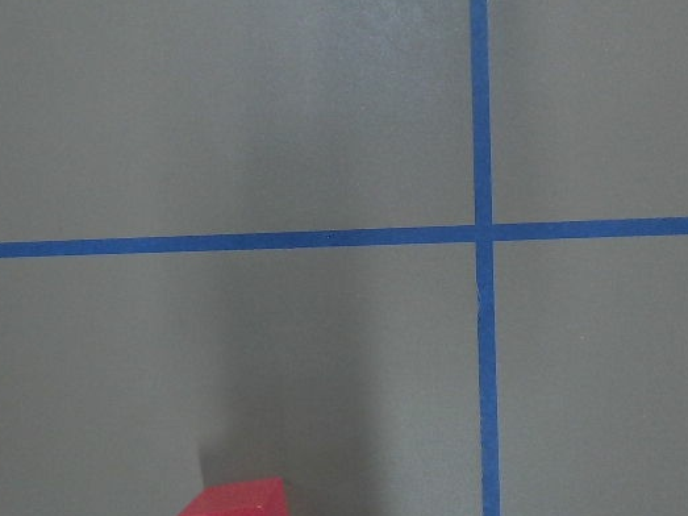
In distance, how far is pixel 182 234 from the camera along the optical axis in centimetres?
38.3

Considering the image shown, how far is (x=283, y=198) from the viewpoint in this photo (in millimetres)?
378

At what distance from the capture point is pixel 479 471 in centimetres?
36.4

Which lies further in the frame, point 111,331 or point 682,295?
point 111,331

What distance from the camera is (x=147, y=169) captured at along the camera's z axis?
0.386 m

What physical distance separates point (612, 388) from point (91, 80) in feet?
1.232

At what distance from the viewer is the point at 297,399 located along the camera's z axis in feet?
1.230

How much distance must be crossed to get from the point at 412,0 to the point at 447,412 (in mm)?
251

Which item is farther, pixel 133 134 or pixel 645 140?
pixel 133 134

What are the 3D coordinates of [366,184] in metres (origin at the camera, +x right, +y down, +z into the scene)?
(0.014, -0.045, 0.374)

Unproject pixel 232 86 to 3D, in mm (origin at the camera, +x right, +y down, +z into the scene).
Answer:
(-71, -109, 383)

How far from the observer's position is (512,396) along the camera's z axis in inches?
14.33

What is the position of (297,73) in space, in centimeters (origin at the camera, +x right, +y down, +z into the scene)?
(-2.9, -11.5, 37.9)

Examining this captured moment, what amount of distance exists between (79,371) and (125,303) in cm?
5.5

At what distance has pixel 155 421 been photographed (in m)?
0.382

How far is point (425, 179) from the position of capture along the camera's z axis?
37.1 cm

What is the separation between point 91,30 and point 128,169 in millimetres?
95

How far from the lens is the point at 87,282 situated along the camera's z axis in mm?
388

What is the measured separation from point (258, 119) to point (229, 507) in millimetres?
230

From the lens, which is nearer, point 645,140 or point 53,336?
point 645,140

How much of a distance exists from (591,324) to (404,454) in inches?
5.30
